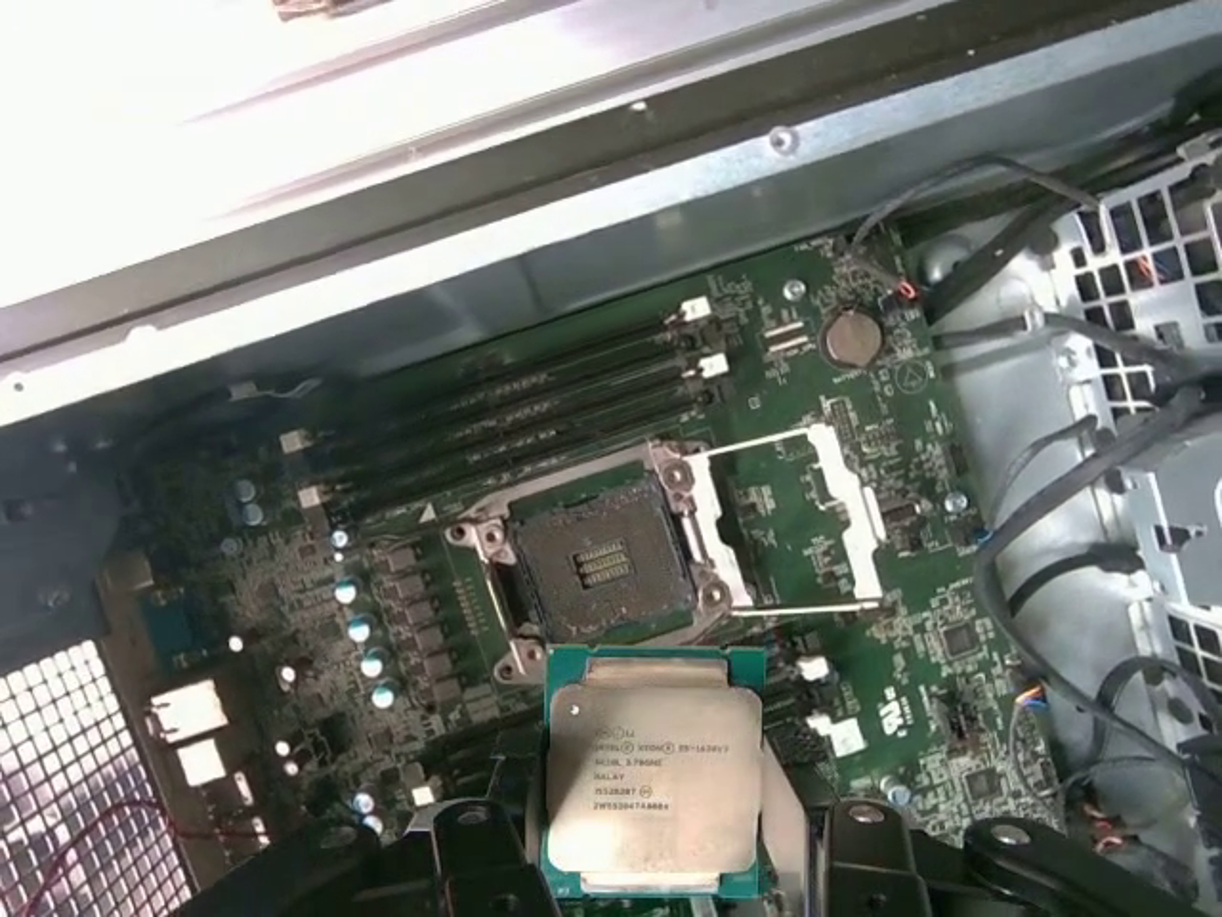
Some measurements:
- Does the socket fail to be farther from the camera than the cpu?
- no
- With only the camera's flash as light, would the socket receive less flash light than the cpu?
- yes
